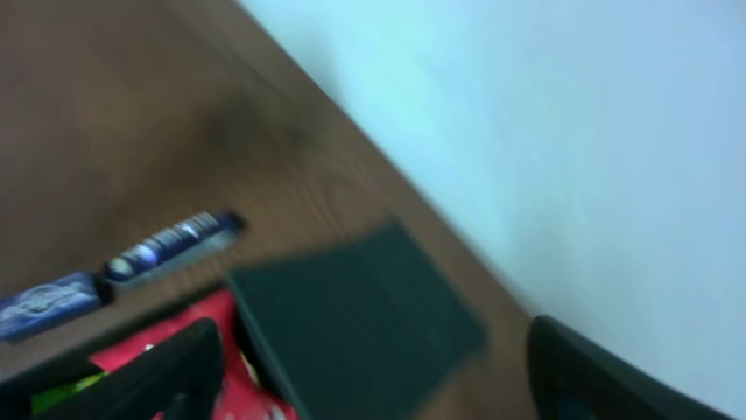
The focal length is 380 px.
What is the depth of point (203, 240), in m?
0.436
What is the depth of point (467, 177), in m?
0.536
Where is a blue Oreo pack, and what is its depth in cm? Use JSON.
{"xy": [58, 301], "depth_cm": 36.1}
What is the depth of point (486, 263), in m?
0.519
